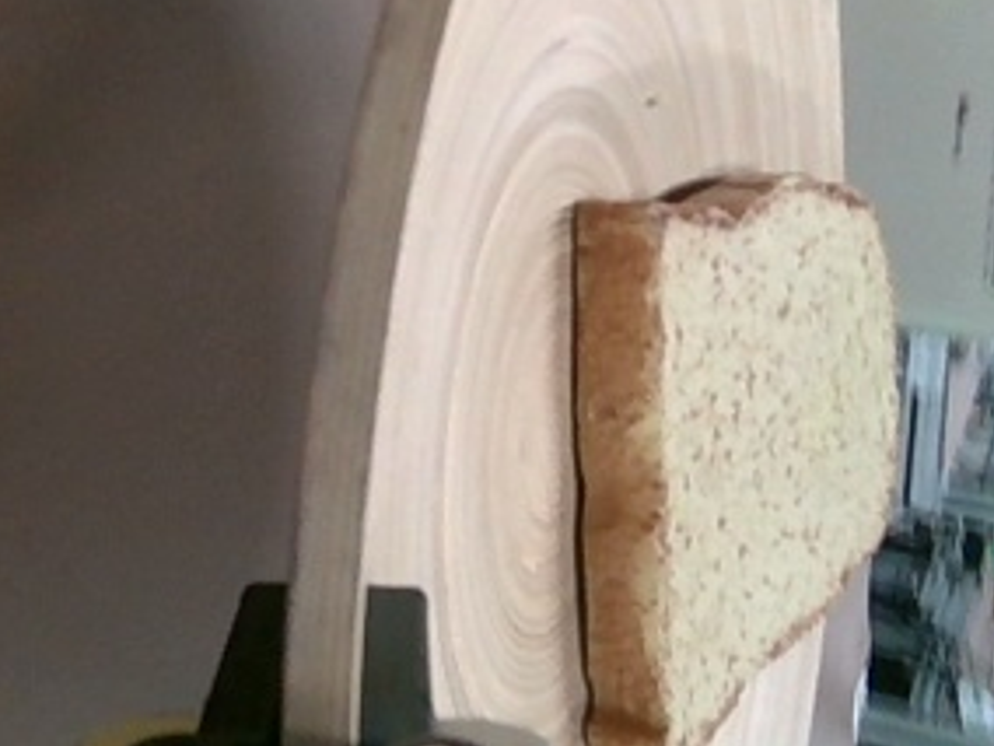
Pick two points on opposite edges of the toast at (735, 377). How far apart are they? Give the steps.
Actual size ≈ 10.9 cm
Opposite edges: (735, 176), (735, 705)
Size in pixels = 705 − 176 = 529 px
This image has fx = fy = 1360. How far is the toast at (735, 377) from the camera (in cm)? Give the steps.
Depth = focal length × actual size / size in pixels = 1360 × 10.9 / 529 = 28.0 cm
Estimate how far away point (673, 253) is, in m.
0.252
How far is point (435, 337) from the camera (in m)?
0.202
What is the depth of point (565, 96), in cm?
23.9
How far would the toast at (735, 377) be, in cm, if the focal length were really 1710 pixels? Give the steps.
Depth = focal length × actual size / size in pixels = 1710 × 10.9 / 529 = 35.2 cm
